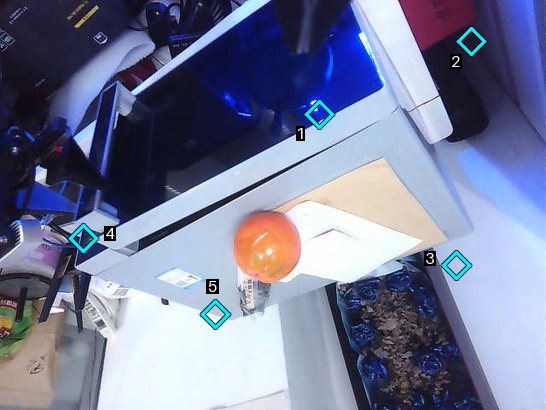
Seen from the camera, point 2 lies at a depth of 36.7 inches.
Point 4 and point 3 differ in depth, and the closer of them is point 4.
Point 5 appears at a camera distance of 27.5 inches.
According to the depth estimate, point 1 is 13.9 inches from the camera.
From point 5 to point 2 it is 33.9 inches.
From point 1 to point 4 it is 15.0 inches.
